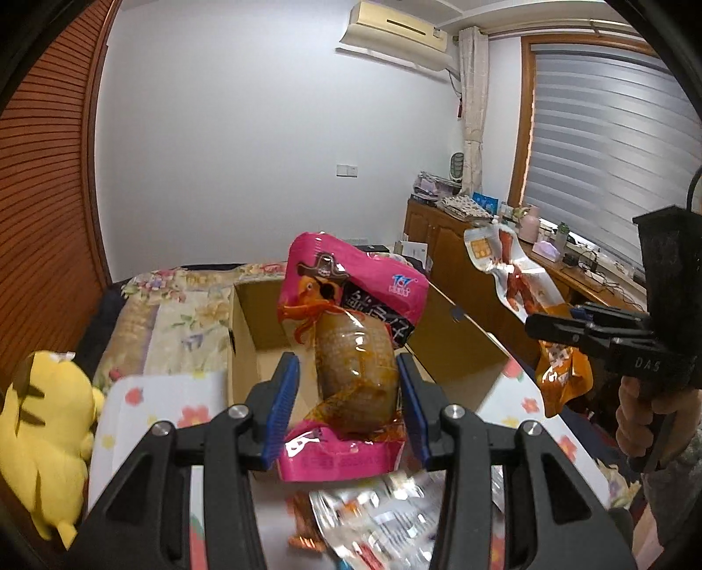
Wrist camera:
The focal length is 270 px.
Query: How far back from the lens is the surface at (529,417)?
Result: 32cm
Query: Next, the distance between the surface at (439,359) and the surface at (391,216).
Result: 201cm
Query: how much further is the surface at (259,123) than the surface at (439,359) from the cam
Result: 110cm
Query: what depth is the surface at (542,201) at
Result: 144cm
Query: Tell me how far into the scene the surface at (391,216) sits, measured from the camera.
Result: 224cm
